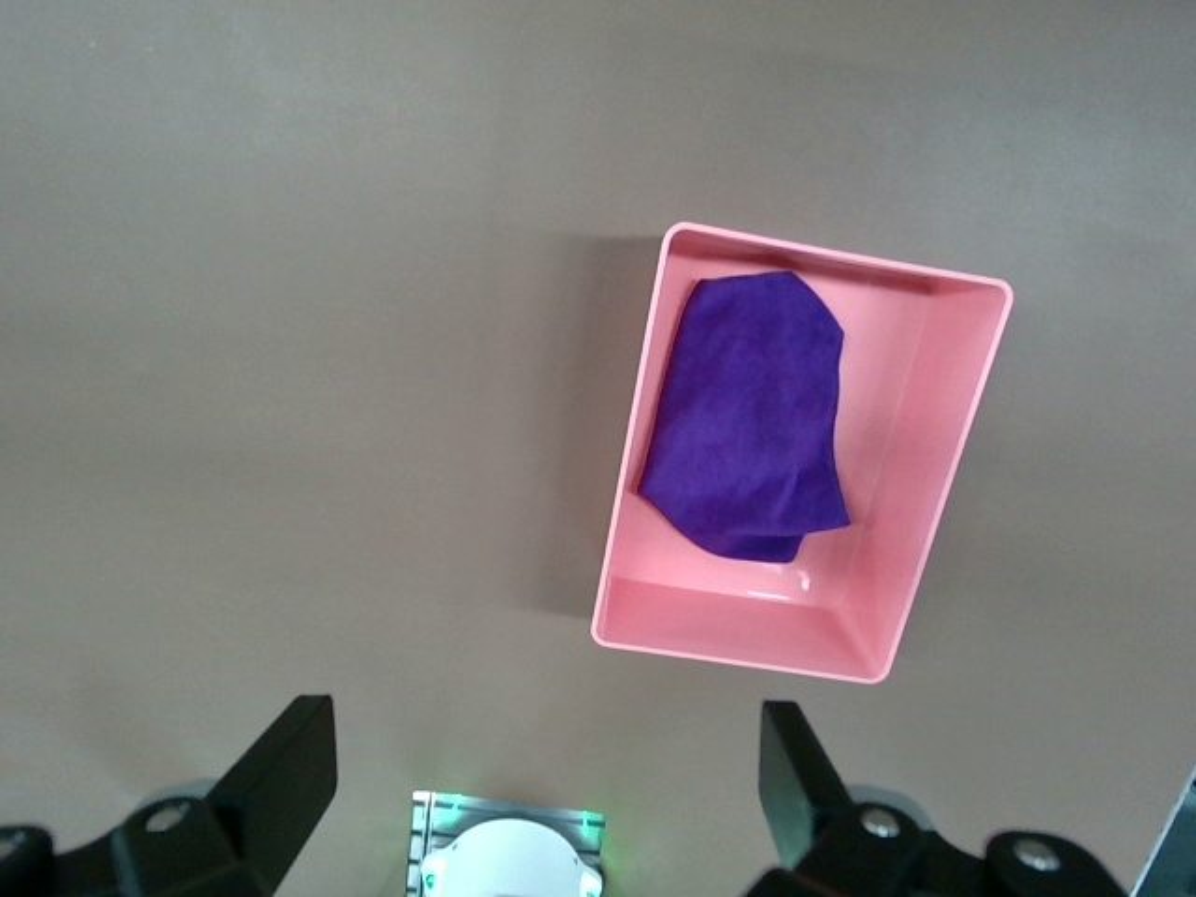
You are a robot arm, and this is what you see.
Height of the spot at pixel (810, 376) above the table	1.5 cm
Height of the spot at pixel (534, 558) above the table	0.0 cm
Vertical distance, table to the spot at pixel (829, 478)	1.8 cm
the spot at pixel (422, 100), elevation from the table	0.0 cm
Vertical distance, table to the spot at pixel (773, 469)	2.1 cm
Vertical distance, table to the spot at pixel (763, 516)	2.7 cm
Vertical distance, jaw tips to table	45.1 cm
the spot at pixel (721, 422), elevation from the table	1.6 cm
